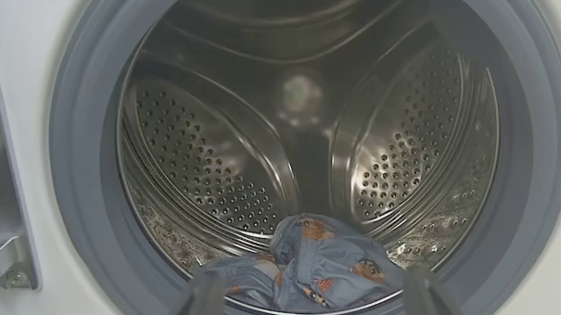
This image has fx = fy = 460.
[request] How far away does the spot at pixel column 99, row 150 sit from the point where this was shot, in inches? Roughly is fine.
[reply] roughly 11in
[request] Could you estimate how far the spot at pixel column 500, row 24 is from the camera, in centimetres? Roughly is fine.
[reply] roughly 24cm
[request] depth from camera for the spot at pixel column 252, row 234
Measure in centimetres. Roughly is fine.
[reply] roughly 59cm
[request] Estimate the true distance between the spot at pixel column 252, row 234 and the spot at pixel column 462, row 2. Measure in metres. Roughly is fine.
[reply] roughly 0.42m
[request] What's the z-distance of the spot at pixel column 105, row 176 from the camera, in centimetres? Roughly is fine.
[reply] roughly 29cm
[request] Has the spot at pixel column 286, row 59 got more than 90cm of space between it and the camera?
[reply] no
